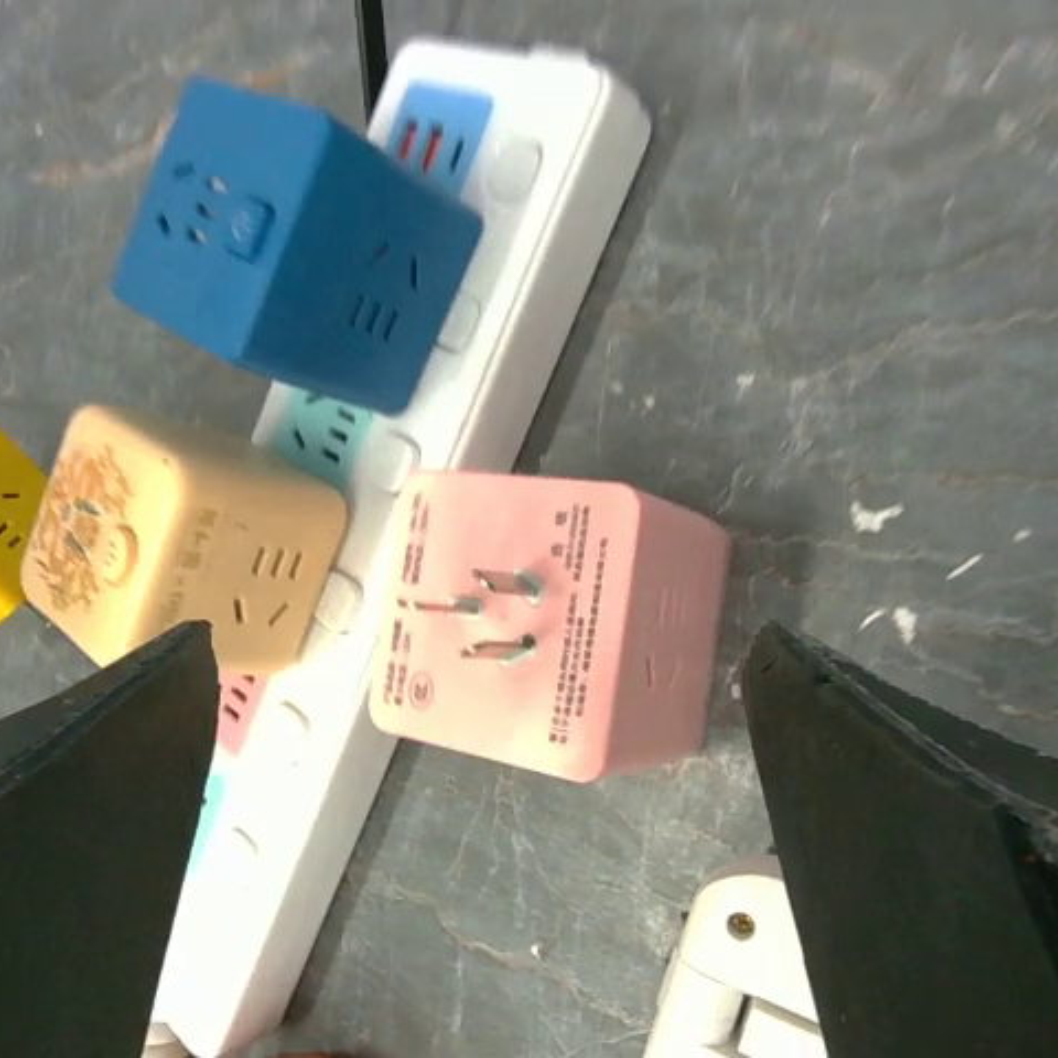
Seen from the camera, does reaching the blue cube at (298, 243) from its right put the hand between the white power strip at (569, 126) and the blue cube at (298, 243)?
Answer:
Yes
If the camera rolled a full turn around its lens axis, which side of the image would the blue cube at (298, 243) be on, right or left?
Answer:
Left
